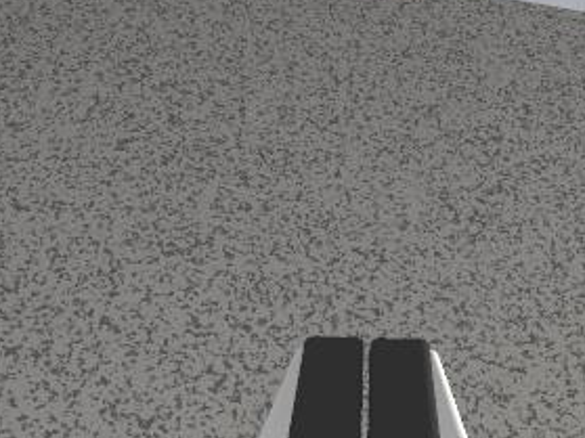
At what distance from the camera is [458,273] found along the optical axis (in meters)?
0.37

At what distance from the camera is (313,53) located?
17.52 inches

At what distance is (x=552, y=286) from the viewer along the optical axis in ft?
1.20

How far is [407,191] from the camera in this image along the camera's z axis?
393mm

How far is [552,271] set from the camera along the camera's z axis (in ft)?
1.22

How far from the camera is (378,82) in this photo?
43.5 centimetres

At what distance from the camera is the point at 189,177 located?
0.39 meters

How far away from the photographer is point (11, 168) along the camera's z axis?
38.5 centimetres

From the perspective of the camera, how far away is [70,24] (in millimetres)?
444
